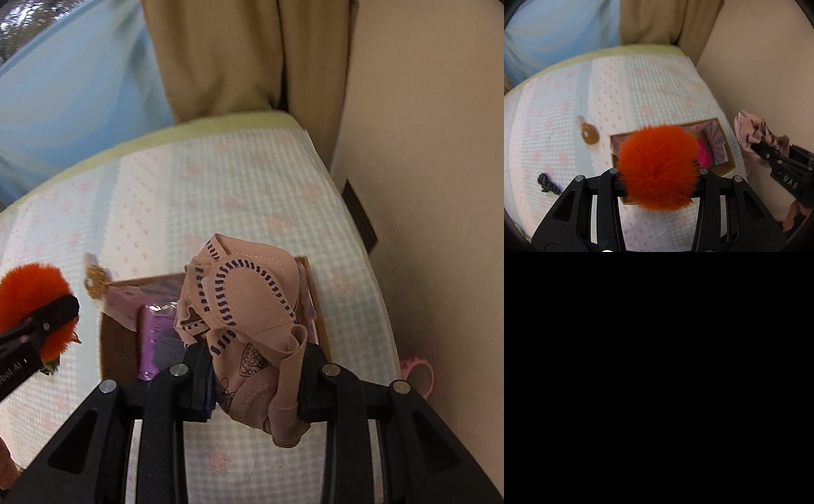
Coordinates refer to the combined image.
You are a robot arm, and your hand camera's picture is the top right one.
Compared with the cardboard box at <727, 155>, is the orange pompom at <659, 167> farther from the camera? Return a boolean. False
Determine the distance from the cardboard box at <727, 155> to the orange pompom at <659, 167>. Tell me briefly. About 309 mm.
Checking: how far is the spot at <593, 120> from my camera right now? Tell me briefly. The spot at <593, 120> sits about 408 mm away.
